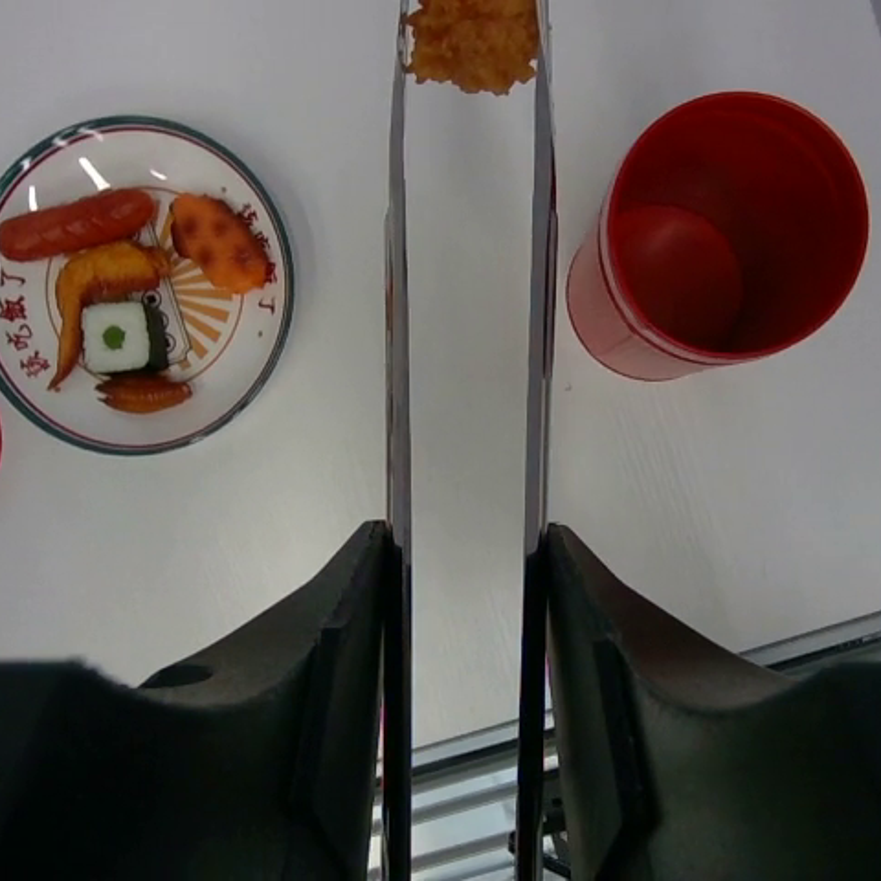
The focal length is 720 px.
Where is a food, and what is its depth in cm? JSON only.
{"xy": [103, 219], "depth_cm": 41.1}
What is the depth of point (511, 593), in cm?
44.4
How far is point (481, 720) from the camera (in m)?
0.447
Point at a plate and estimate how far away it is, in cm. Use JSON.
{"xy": [224, 338], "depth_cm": 43.7}
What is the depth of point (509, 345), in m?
0.437
